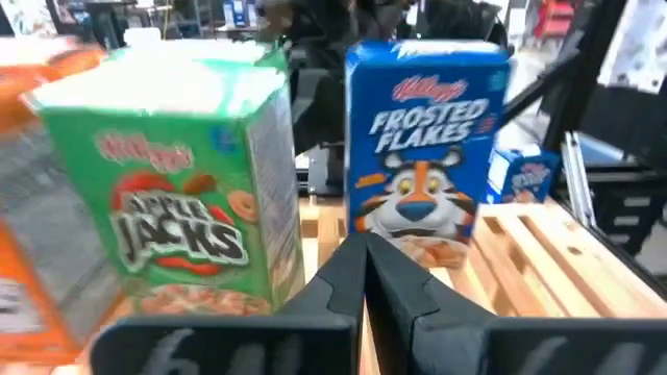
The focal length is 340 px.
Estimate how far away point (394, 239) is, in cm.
19.2
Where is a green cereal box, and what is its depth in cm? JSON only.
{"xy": [174, 145], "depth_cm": 10.1}
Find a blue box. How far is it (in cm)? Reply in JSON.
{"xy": [427, 84], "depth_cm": 15.1}
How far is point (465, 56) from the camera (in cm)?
14.9
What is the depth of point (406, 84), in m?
0.15
